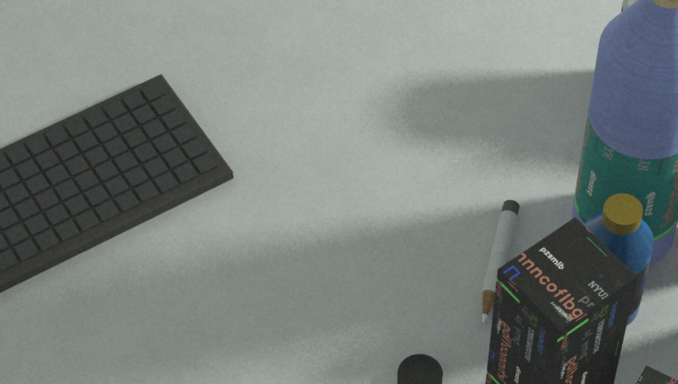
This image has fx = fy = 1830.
Please report the distance between the lens and the marker @ (499, 253).
Roughly 152 centimeters.
Looking at this photo, what's the depth of the spot at pixel (610, 12)?
Roughly 170 centimeters.
Depth to the spot at pixel (294, 282), please.
Roughly 152 centimeters.
